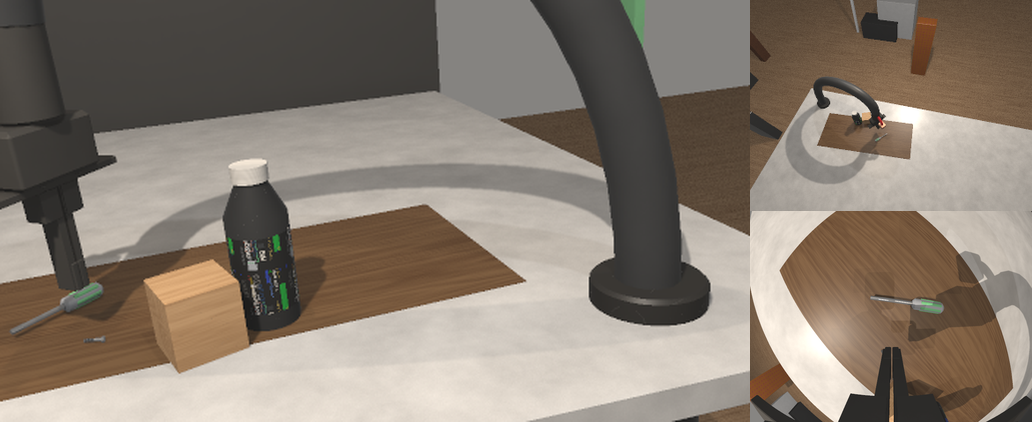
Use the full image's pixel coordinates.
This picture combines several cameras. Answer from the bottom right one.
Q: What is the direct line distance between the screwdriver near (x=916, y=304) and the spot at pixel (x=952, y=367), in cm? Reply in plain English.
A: The distance of the screwdriver near (x=916, y=304) from the spot at pixel (x=952, y=367) is about 11.7cm.
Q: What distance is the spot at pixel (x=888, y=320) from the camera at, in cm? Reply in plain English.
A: The spot at pixel (x=888, y=320) sits 15.1cm from the camera.
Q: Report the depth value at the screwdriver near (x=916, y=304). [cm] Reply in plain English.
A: Relative to the camera, the screwdriver near (x=916, y=304) sits at a depth of 13.5cm.
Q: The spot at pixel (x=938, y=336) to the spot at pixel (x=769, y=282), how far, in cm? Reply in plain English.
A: Between the spot at pixel (x=938, y=336) and the spot at pixel (x=769, y=282), the distance is 31.7cm.
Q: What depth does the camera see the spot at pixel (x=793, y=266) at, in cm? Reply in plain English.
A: Looking through the camera, the spot at pixel (x=793, y=266) is about 14.1cm away.
